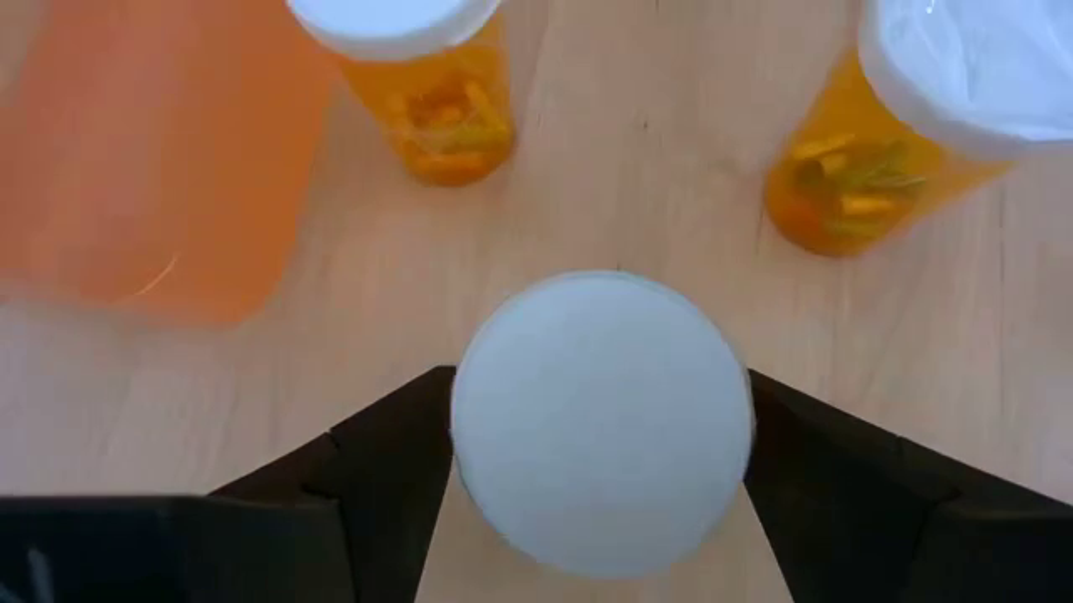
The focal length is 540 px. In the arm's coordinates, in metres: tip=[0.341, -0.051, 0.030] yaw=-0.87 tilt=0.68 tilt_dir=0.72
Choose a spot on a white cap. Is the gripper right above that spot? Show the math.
White cap: at (487, 417)
Going straight down, the gripper lands at: (591, 401)
Offset right in the image: about -0.016 m
Offset up in the image: about -0.007 m
Image right, in the arm's axes = (cos(yaw), sin(yaw)) = (cos(-0.87), sin(-0.87)) = (0.645, -0.764)
Image up, in the arm's axes = (-sin(yaw), cos(yaw)) = (0.764, 0.645)
Move = offset right * image right + offset up * image up = -0.016 * (0.645, -0.764) + (-0.007) * (0.764, 0.645) = (-0.016, 0.008) m
Goal = tip + move = (0.341, -0.051) + (-0.016, 0.008) = (0.325, -0.043) m
Distance to move = sqrt((-0.016)^2 + 0.008^2) = 0.018 m
Lined up (within 0.02 m)? 0.018 < 0.02, so yes
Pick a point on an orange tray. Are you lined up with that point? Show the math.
Orange tray: at (136, 151)
Going straight down, the gripper lands at: (591, 401)
Offset right in the image: about -0.139 m
Offset up in the image: about 0.085 m
Image right, in the arm's axes = (cos(yaw), sin(yaw)) = (cos(-0.87), sin(-0.87)) = (0.645, -0.764)
Image up, in the arm's axes = (-sin(yaw), cos(yaw)) = (0.764, 0.645)
Move = offset right * image right + offset up * image up = -0.139 * (0.645, -0.764) + 0.085 * (0.764, 0.645) = (-0.025, 0.161) m
Goal = tip + move = (0.341, -0.051) + (-0.025, 0.161) = (0.316, 0.110) m
Distance to move = sqrt((-0.025)^2 + 0.161^2) = 0.163 m
Lined up (within 0.02 m)? 0.163 >= 0.02, so no
